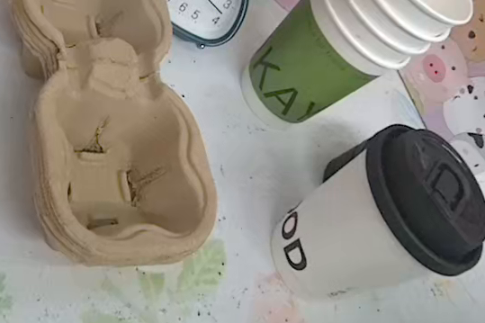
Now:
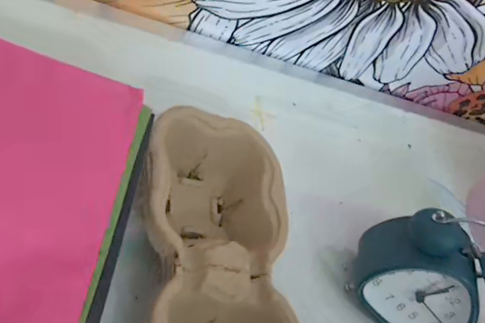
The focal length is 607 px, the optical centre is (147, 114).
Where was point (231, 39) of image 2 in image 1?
out of view
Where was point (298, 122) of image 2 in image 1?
out of view
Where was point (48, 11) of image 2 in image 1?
out of view
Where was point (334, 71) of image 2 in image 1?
out of view
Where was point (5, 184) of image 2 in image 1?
out of view
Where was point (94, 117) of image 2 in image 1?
out of view
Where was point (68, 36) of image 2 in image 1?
out of view
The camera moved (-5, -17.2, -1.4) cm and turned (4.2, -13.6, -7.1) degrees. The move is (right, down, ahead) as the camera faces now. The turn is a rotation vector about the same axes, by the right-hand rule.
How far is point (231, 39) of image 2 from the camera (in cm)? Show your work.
Same point in image 1: out of view, so can't triangulate
Depth ≈ 58.9 cm
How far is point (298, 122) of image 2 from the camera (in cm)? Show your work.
Same point in image 1: out of view, so can't triangulate
Depth ≈ 55.6 cm
